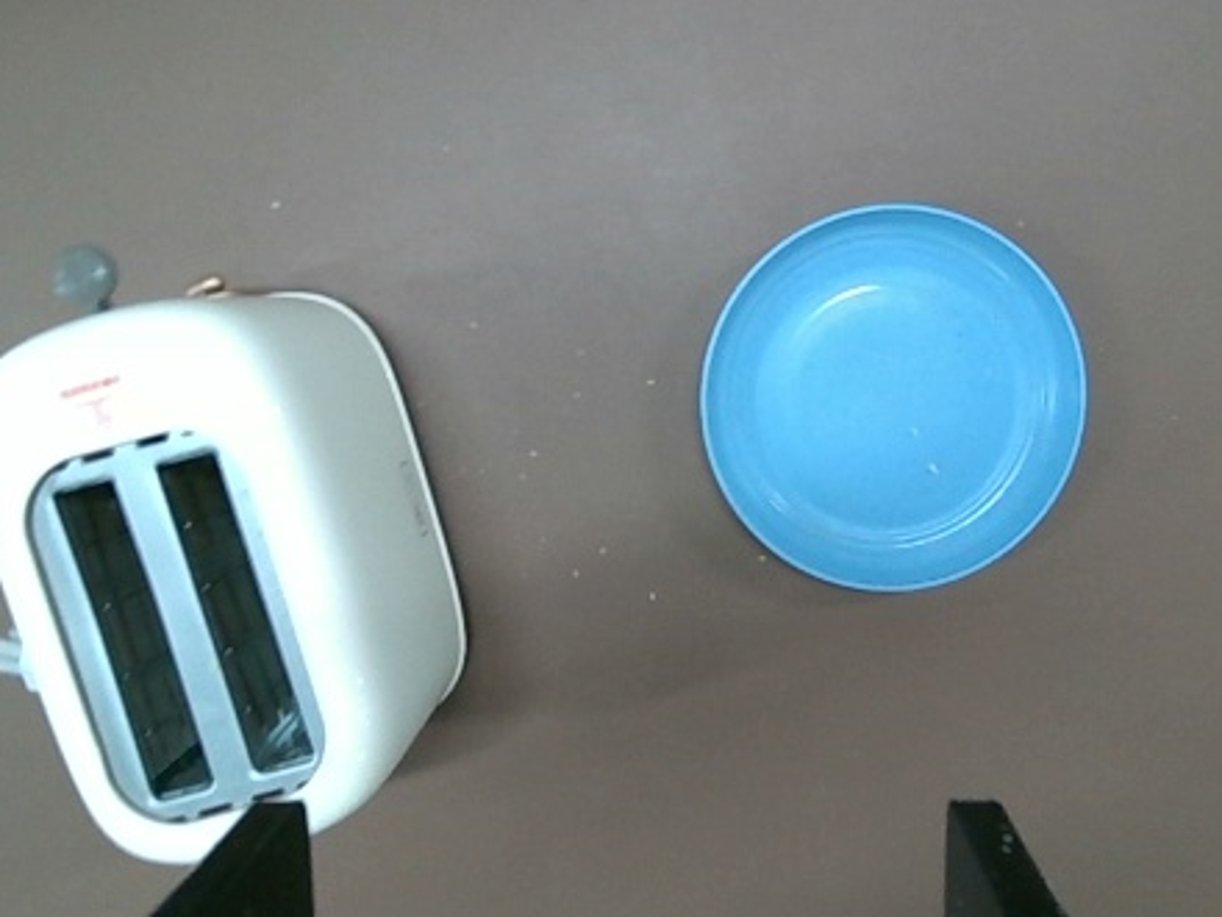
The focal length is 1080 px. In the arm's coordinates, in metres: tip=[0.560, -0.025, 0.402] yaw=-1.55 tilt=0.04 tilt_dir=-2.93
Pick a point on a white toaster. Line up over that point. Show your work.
White toaster: pixel (209, 559)
Going straight down, the gripper lands at: (676, 434)
Offset right in the picture ~ -0.188 m
Offset up in the picture ~ -0.027 m
Picture right, in the arm's axes = (cos(yaw), sin(yaw)) = (cos(-1.55), sin(-1.55)) = (0.021, -1.000)
Picture up, in the arm's axes = (-sin(yaw), cos(yaw)) = (1.000, 0.021)
Move = offset right * picture right + offset up * picture up = -0.188 * (0.021, -1.000) + (-0.027) * (1.000, 0.021) = (-0.031, 0.187) m
Target = tip + move = (0.560, -0.025) + (-0.031, 0.187) = (0.529, 0.162) m
Length of the move = sqrt((-0.031)**2 + 0.187**2) = 0.190 m
Lined up before moving (within 0.02 m)? 0.190 >= 0.02, so no
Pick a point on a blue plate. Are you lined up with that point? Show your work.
Blue plate: pixel (895, 395)
Going straight down, the gripper lands at: (676, 434)
Offset right in the picture ~ 0.115 m
Offset up in the picture ~ 0.020 m
Picture right, in the arm's axes = (cos(yaw), sin(yaw)) = (cos(-1.55), sin(-1.55)) = (0.021, -1.000)
Picture up, in the arm's axes = (-sin(yaw), cos(yaw)) = (1.000, 0.021)
Move = offset right * picture right + offset up * picture up = 0.115 * (0.021, -1.000) + 0.020 * (1.000, 0.021) = (0.022, -0.115) m
Target = tip + move = (0.560, -0.025) + (0.022, -0.115) = (0.582, -0.140) m
Length of the move = sqrt(0.022**2 + (-0.115)**2) = 0.117 m
Lined up (within 0.02 m)? 0.117 >= 0.02, so no
